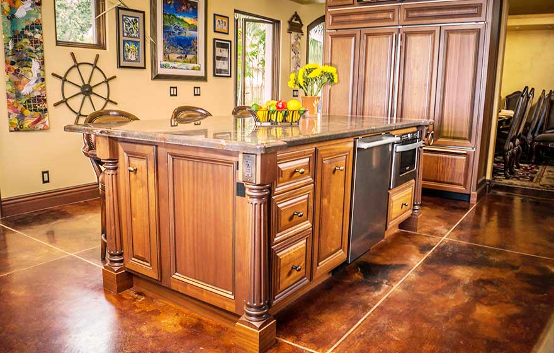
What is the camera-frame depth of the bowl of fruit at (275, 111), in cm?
263.9
